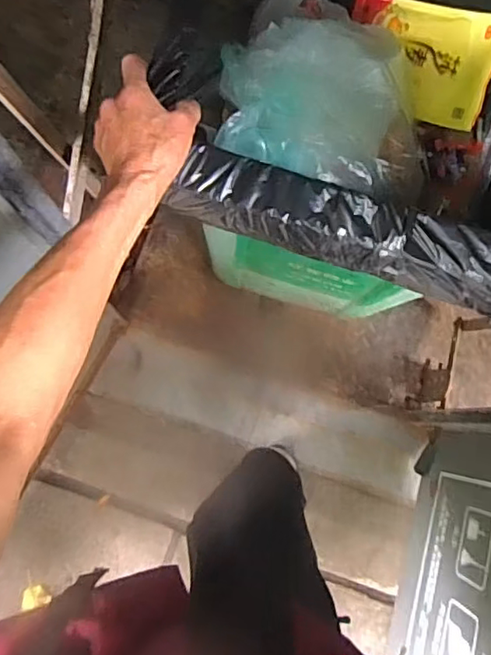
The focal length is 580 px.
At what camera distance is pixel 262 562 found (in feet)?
2.21

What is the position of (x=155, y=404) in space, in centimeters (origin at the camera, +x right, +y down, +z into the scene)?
(-18.3, 15.2, 121.9)

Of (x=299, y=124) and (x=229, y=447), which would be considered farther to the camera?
(x=229, y=447)

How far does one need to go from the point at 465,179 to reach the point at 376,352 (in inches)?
19.18

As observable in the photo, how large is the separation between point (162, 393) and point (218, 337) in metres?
0.16

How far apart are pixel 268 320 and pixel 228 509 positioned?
1.592ft

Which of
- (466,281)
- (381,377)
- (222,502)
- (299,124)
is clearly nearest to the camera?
(466,281)

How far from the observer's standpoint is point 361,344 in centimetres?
119.7

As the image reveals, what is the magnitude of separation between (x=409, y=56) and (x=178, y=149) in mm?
449

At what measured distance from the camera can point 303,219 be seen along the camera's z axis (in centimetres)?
50.9

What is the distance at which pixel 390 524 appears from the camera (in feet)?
3.84

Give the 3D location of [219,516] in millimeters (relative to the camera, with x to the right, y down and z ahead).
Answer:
(-33, 249, 805)

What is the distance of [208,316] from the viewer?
1223 millimetres

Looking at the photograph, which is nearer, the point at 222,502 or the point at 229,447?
the point at 222,502

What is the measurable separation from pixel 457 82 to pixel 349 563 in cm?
92.7

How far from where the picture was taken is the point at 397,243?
1.658ft

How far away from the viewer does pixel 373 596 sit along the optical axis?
122.6 cm

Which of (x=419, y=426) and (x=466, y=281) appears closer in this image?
(x=466, y=281)

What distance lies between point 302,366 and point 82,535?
558 millimetres

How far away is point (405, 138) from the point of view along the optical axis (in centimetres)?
69.7

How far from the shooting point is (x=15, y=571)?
3.936ft

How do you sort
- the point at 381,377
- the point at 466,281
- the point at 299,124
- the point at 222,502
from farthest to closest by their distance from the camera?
1. the point at 381,377
2. the point at 222,502
3. the point at 299,124
4. the point at 466,281

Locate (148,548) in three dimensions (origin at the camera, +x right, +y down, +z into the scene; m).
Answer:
(-0.193, 0.435, 1.221)
